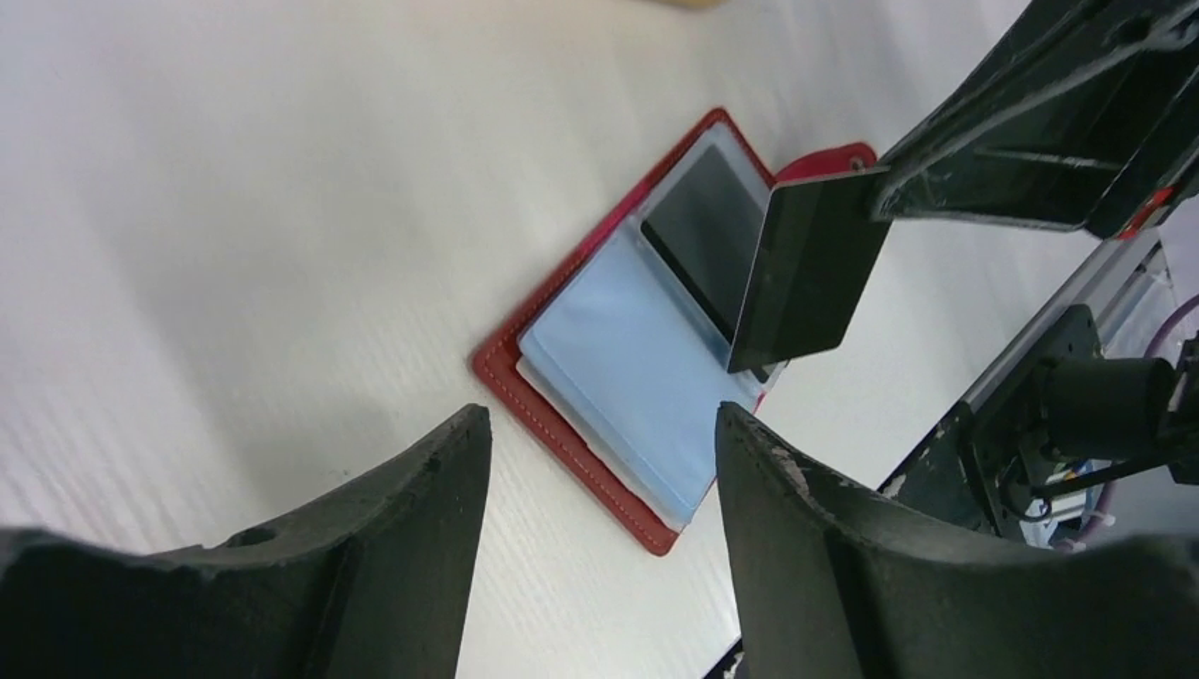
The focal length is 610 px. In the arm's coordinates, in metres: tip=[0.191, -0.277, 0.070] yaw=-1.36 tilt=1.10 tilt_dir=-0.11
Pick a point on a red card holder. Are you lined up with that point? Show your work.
Red card holder: pixel (496, 354)
Where the gripper would land if it went straight down: (502, 419)
Gap right in the picture ~ -0.004 m
Gap up in the picture ~ 0.021 m
Picture right, in the arm's axes = (cos(yaw), sin(yaw)) = (cos(-1.36), sin(-1.36)) = (0.209, -0.978)
Picture up, in the arm's axes = (-sin(yaw), cos(yaw)) = (0.978, 0.209)
Move = gap right * picture right + gap up * picture up = -0.004 * (0.209, -0.978) + 0.021 * (0.978, 0.209) = (0.020, 0.008) m
Goal = tip + move = (0.191, -0.277) + (0.020, 0.008) = (0.211, -0.269) m
Distance to move = sqrt(0.020**2 + 0.008**2) = 0.022 m
Lined up (within 0.02 m)? 0.022 >= 0.02, so no
